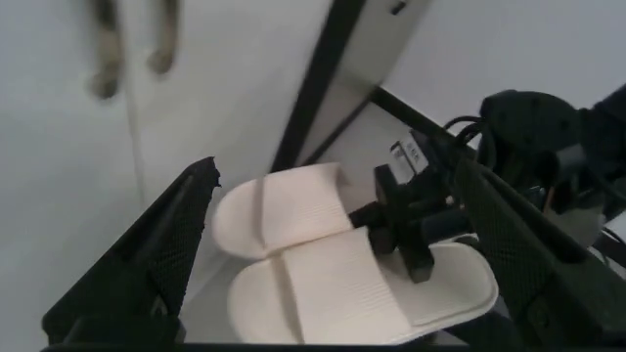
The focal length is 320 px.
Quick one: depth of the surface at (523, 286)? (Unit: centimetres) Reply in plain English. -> The camera depth at the surface at (523, 286) is 8.6 cm.
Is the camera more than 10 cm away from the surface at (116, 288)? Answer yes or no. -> No.
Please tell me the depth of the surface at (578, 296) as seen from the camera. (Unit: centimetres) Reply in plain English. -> The surface at (578, 296) sits 6.9 cm from the camera.
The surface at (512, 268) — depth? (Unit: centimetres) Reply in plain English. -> As far as I can tell, the surface at (512, 268) is 9.1 cm from the camera.
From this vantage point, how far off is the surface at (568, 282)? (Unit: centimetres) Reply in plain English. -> The surface at (568, 282) sits 7.2 cm from the camera.
